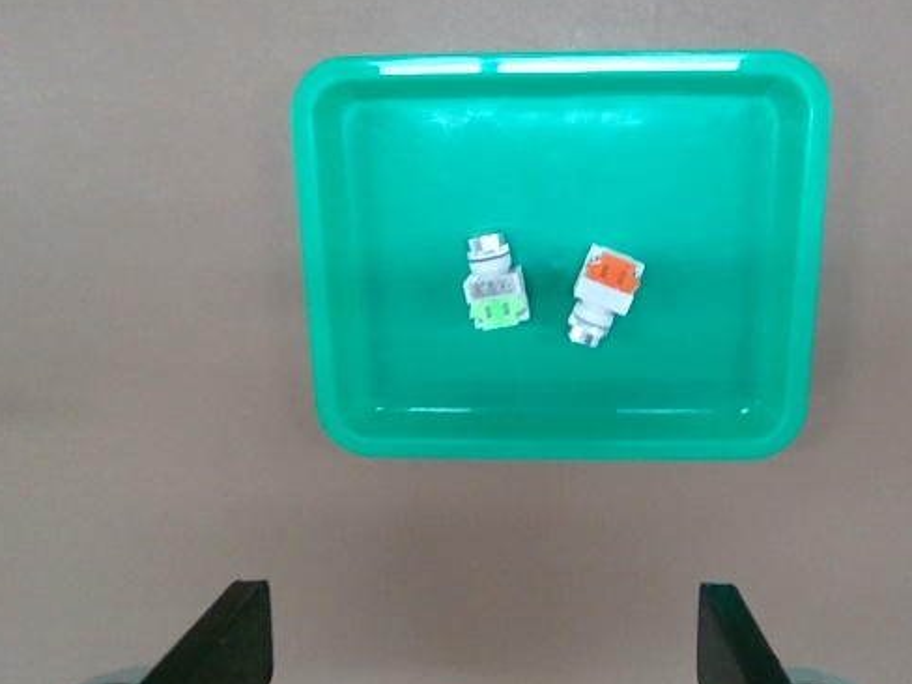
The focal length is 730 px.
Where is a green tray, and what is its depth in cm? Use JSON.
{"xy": [679, 159], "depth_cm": 47.6}
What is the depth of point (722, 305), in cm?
49.8
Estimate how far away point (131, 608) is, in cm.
57.5
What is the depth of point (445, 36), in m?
0.46
